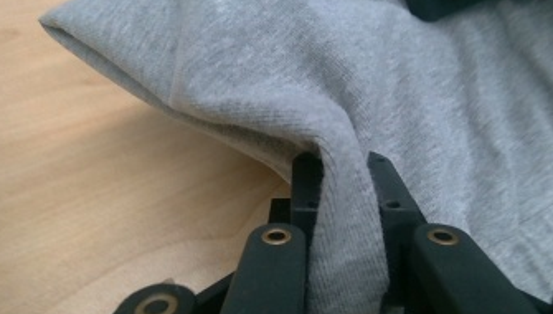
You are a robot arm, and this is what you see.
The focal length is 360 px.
1. distance camera pixel <134, 252>
(A) 5.8in
(B) 3.5in
(C) 2.2in
A
2. So how far is pixel <375, 280> from pixel <81, 162>?
(A) 3.3in
(B) 5.6in
B
3. What's the range from the camera to pixel <494, 179>?
(A) 3.8in
(B) 5.6in
B
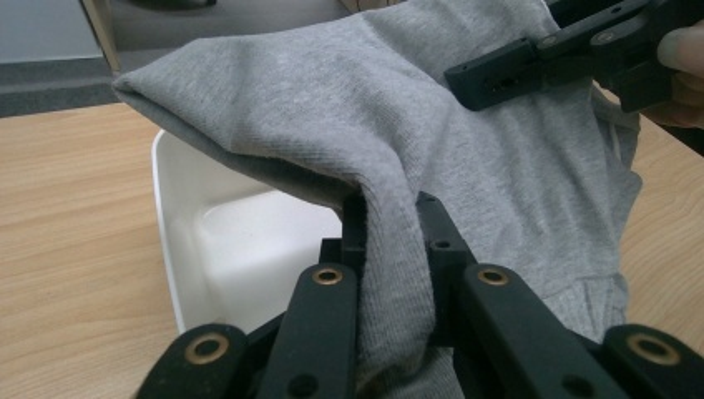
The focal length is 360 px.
4. distance camera pixel <29, 333>
(A) 9.2in
(B) 4.7in
(C) 2.4in
A
5. So how far is pixel <645, 47> from pixel <29, 333>?
(A) 7.8in
(B) 14.5in
(C) 26.9in
B
6. What's the range from the camera to pixel <676, 188>?
(A) 4.5in
(B) 17.4in
(C) 2.3in
(D) 8.8in
B
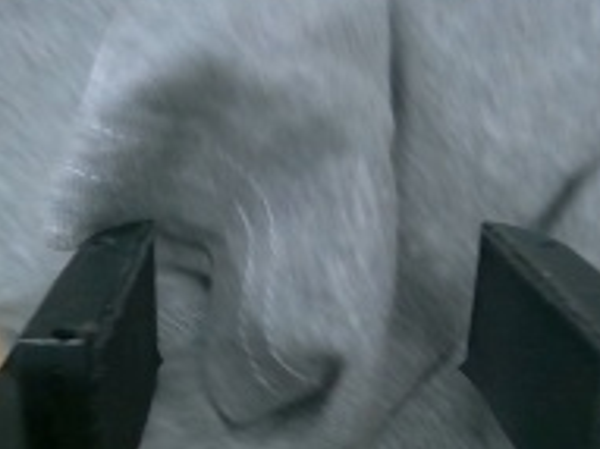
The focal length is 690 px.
7. distance camera pixel <576, 255>
(A) 6.5in
(B) 3.5in
B
8. So how far is pixel <296, 205> from pixel <180, 281>?
(A) 0.9in
(B) 4.0in
(C) 1.9in
A
9. What's the range from the camera to pixel <563, 127>?
(A) 4.8in
(B) 7.7in
(C) 12.3in
A
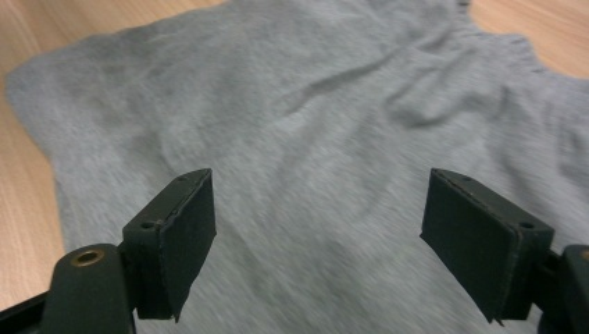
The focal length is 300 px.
10. distance camera pixel <395, 116>
(A) 5.2in
(B) 8.4in
(C) 3.2in
(D) 13.5in
B
11. So how far is pixel <18, 59> from pixel <523, 277>?
(A) 22.9in
(B) 12.7in
B
12. What's the range from the camera to pixel <523, 277>?
(A) 5.2in
(B) 20.6in
(C) 10.3in
(D) 2.6in
D
